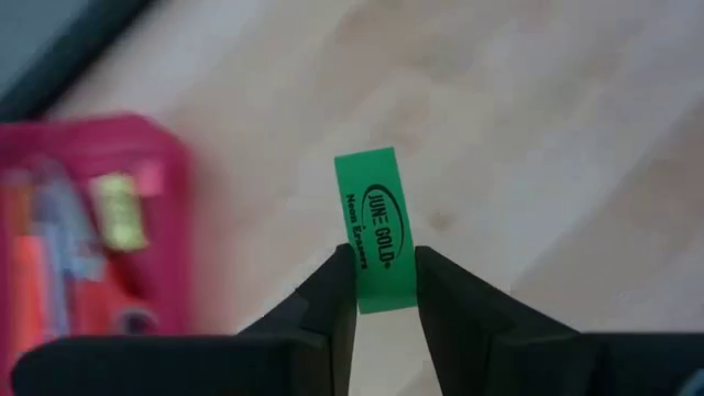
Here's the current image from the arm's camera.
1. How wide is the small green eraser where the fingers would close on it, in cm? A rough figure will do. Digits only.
2
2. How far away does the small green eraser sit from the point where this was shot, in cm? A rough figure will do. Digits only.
10
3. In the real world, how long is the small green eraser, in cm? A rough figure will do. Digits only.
5
